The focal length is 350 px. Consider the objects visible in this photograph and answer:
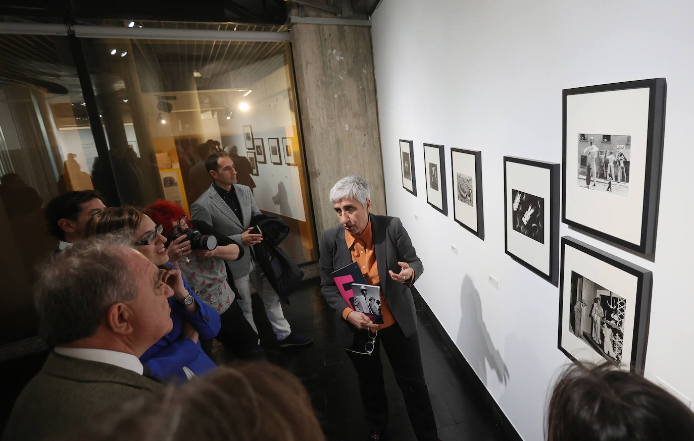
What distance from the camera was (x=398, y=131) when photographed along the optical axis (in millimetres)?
4047

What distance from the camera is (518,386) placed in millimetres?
2146

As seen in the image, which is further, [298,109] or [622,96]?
[298,109]

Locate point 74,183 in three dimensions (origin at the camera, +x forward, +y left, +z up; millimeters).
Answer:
(4133, 3190, 429)

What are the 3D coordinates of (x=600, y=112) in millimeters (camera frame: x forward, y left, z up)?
(1202, -863, 369)

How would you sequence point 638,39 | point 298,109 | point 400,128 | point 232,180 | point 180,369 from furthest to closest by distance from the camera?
point 298,109
point 400,128
point 232,180
point 180,369
point 638,39

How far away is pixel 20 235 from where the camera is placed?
158 inches

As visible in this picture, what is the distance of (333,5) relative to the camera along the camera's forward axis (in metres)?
4.41

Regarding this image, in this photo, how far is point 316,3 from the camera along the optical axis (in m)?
4.24

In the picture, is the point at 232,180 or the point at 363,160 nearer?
the point at 232,180

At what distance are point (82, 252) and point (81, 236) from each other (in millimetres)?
1463

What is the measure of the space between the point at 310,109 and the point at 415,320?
3.25m

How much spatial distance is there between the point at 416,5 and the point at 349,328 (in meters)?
2.61

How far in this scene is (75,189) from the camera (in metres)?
4.16

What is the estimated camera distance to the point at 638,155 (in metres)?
1.08

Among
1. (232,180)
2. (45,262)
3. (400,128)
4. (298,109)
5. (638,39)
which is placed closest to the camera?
(638,39)

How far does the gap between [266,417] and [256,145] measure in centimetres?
481

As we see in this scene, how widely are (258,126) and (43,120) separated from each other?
238cm

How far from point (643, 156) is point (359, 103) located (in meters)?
4.01

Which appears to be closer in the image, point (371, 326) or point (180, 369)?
point (180, 369)

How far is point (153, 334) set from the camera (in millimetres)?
1187

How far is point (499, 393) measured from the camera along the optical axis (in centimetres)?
242

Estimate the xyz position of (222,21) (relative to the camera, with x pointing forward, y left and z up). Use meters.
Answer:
(4.31, 1.51, 2.43)
